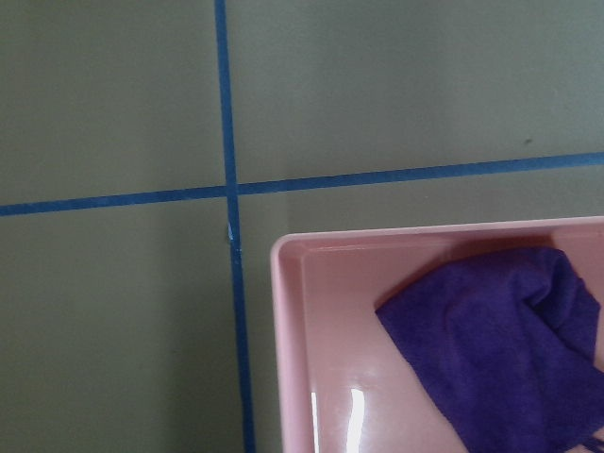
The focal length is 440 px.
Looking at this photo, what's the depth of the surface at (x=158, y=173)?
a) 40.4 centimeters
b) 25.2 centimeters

a

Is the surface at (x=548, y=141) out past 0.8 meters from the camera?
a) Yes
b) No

b

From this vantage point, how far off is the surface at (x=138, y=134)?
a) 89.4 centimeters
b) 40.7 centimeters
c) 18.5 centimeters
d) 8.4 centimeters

b

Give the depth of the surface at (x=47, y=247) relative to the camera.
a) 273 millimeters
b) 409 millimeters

b

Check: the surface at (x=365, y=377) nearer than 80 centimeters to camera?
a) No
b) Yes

b

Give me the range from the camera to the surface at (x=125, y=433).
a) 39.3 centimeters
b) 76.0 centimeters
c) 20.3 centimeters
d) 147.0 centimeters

a

